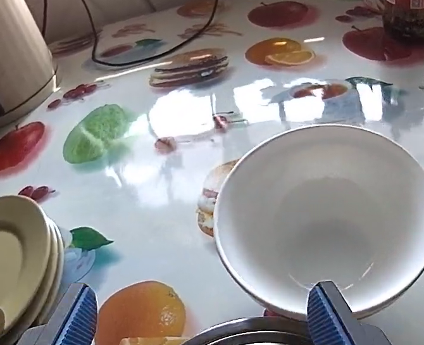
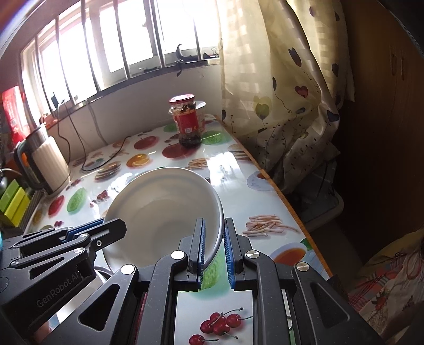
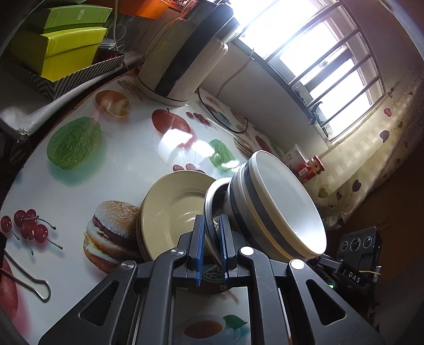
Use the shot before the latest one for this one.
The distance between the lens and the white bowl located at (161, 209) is 16 cm.
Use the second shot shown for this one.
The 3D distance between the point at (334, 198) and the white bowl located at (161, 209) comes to 76 cm.
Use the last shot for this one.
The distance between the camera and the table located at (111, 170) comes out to 17 cm.
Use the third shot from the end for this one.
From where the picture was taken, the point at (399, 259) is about 18 cm away.
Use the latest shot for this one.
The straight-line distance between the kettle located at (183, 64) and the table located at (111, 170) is 19 cm.
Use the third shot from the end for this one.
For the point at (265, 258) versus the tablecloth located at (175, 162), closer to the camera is the point at (265, 258).
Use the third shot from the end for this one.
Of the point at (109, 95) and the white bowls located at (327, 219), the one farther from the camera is the point at (109, 95).
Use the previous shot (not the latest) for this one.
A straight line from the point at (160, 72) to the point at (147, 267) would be 64 cm long.
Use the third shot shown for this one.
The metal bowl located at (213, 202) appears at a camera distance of 13 cm.
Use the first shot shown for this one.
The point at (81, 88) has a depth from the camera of 49 cm.
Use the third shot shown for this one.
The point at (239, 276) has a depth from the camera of 6 cm.
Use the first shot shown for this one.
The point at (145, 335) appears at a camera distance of 23 cm.
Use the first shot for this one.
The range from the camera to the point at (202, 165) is 33 cm.
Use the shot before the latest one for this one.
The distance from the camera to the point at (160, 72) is 49 cm.
